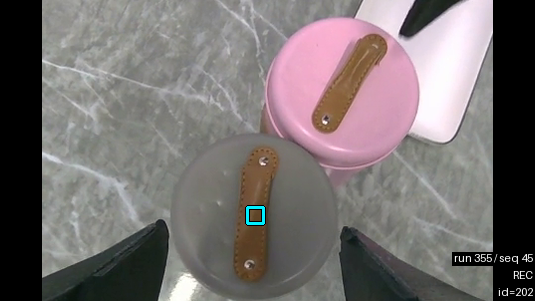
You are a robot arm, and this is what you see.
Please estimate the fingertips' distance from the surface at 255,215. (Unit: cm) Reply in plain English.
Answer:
roughly 8.0 centimetres
